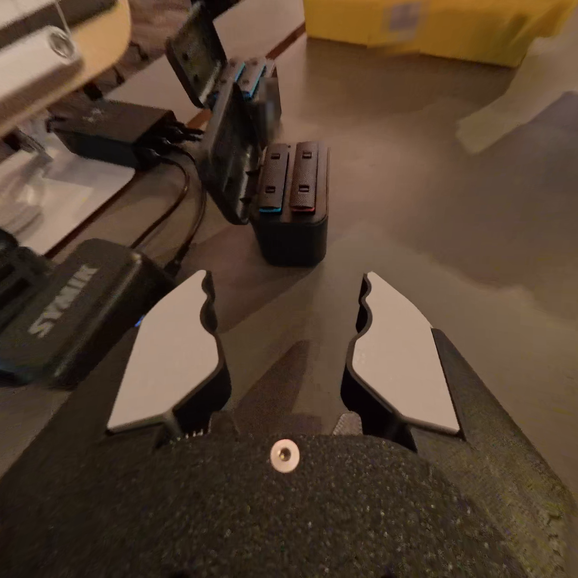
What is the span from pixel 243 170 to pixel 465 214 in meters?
0.172

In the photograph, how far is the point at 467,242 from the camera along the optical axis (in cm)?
17.9

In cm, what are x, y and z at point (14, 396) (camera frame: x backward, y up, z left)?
(-16.2, -7.2, 18.4)

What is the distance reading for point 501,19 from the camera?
0.238 m

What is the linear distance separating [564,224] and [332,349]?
0.194 m

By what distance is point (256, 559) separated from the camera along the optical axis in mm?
37

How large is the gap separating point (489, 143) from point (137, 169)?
343 millimetres

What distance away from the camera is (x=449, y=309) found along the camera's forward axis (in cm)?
15.9

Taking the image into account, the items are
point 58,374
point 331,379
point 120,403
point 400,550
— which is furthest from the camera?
point 331,379

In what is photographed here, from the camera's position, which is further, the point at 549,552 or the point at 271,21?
the point at 271,21

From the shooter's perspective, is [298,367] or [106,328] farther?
[298,367]

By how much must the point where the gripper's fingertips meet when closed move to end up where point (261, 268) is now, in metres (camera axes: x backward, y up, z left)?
(-0.044, 0.006, 0.020)

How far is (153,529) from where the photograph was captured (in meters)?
0.040

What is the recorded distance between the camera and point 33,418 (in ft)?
0.509

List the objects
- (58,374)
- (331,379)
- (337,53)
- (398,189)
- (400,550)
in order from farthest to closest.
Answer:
(337,53)
(398,189)
(331,379)
(58,374)
(400,550)

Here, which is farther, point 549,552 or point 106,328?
point 106,328

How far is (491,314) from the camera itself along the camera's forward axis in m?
0.155

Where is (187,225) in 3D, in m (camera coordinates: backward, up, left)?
(-0.214, 0.056, 0.090)

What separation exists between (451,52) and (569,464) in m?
0.393

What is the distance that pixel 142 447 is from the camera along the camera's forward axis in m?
0.053

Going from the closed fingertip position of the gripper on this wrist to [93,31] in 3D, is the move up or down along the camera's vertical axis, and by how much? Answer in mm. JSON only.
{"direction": "up", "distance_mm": 161}

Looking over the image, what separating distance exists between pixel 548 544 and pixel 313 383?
4.36 inches

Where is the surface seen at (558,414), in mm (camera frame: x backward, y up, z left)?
(-129, -67, -143)

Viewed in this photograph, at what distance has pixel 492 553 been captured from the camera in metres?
0.038

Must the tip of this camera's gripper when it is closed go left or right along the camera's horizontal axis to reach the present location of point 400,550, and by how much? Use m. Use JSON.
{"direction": "right", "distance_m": 0.019}

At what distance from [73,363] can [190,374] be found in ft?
0.277

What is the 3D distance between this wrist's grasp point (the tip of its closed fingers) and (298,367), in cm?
6.0
